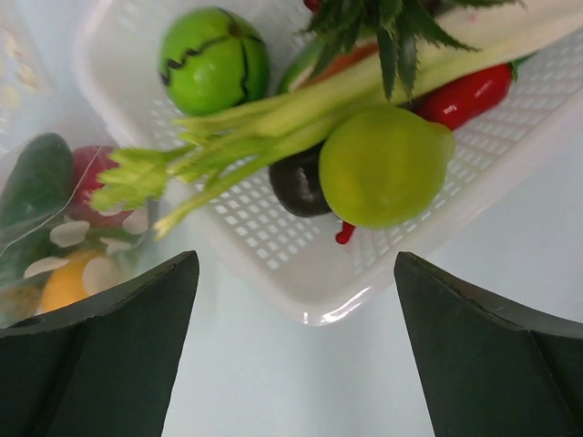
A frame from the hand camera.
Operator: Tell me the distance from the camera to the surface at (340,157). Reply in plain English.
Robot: 20.1 centimeters from the camera.
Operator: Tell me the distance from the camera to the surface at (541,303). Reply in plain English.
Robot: 26.5 centimeters from the camera.
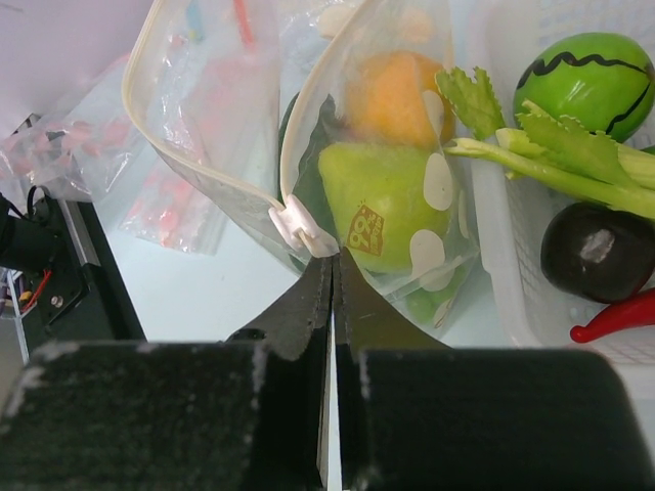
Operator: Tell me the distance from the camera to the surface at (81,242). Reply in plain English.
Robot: 49.8 centimeters from the camera.
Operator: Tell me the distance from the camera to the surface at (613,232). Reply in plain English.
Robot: 23.5 centimeters from the camera.
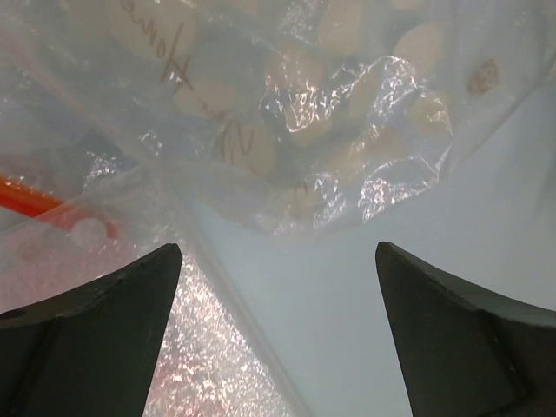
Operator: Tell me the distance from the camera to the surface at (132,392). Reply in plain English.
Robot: 10.0 centimeters from the camera.
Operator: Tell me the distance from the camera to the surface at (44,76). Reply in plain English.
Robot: 14.3 centimeters from the camera.
